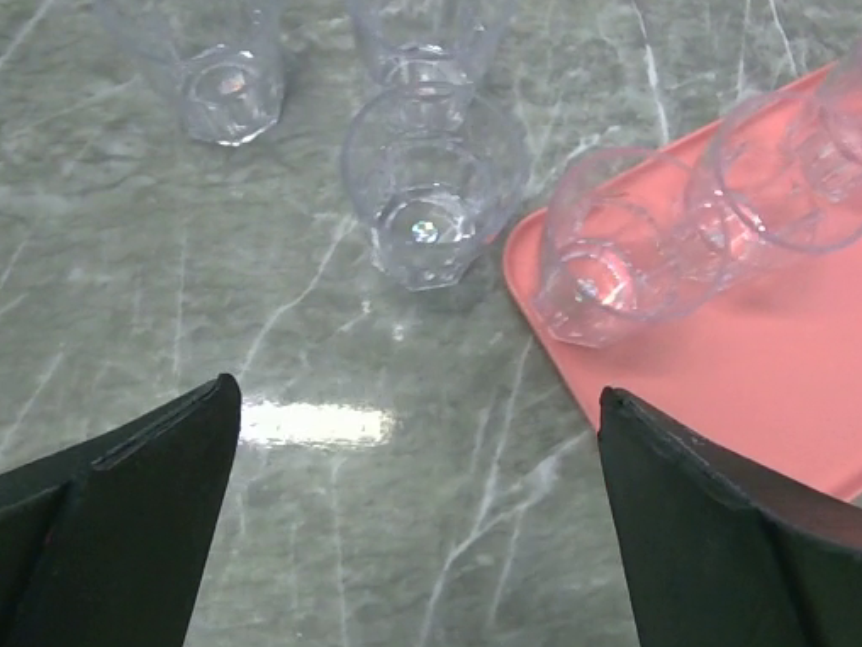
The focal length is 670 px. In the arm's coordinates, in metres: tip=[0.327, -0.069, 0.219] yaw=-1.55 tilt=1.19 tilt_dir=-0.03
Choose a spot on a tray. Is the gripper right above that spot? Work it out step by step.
Tray: pixel (852, 367)
Going straight down, the gripper lands at: (391, 474)
Gap right in the picture ~ 0.264 m
Gap up in the picture ~ 0.064 m
Picture right, in the arm's axes = (cos(yaw), sin(yaw)) = (cos(-1.55), sin(-1.55)) = (0.021, -1.000)
Picture up, in the arm's axes = (-sin(yaw), cos(yaw)) = (1.000, 0.021)
Move = gap right * picture right + gap up * picture up = 0.264 * (0.021, -1.000) + 0.064 * (1.000, 0.021) = (0.070, -0.263) m
Goal = tip + move = (0.327, -0.069) + (0.070, -0.263) = (0.397, -0.332) m
Length of the move = sqrt(0.070**2 + (-0.263)**2) = 0.272 m
Lined up (within 0.02 m)? 0.272 >= 0.02, so no
